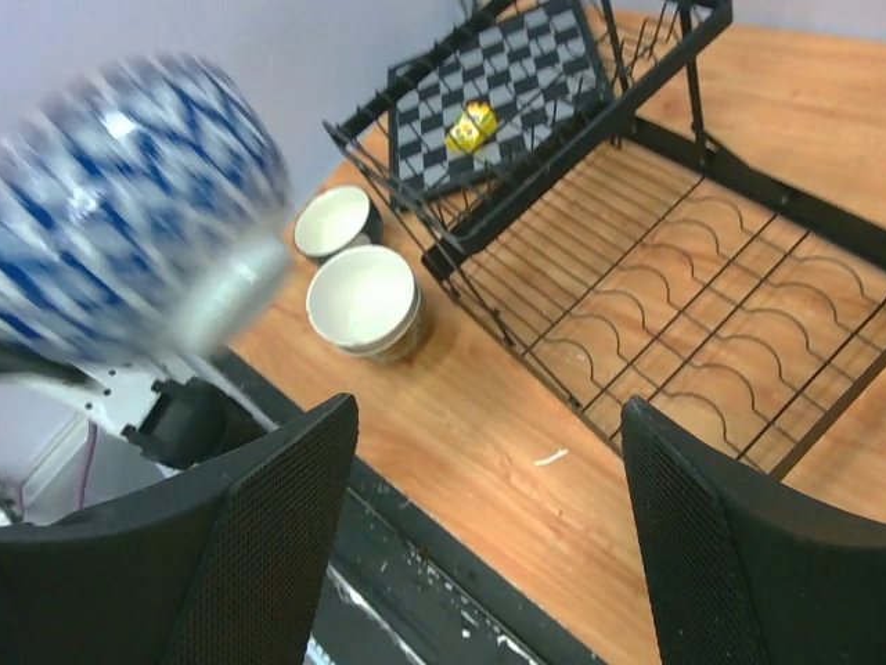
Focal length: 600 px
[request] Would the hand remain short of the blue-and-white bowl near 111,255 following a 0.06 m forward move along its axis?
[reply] nope
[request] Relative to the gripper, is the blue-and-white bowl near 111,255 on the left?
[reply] yep
